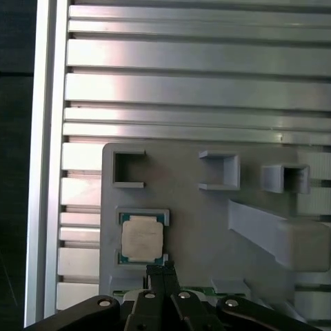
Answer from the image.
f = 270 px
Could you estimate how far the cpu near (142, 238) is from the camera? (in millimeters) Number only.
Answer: 287
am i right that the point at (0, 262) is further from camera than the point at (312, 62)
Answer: yes
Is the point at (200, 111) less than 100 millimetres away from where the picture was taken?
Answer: no
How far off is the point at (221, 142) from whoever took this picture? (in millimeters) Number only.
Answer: 319
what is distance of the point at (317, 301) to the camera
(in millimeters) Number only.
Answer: 320
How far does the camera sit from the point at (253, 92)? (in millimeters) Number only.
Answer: 321
